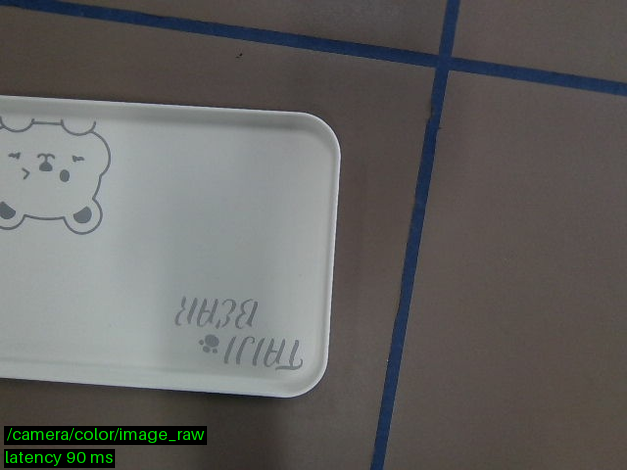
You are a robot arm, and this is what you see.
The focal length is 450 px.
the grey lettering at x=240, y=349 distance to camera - 36.8 centimetres.
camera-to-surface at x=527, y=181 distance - 36.0 centimetres.
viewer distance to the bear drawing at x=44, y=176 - 36.2 centimetres.
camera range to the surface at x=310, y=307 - 36.6 centimetres.
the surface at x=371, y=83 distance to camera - 35.7 centimetres.
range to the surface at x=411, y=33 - 35.5 centimetres.
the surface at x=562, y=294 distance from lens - 36.5 centimetres.
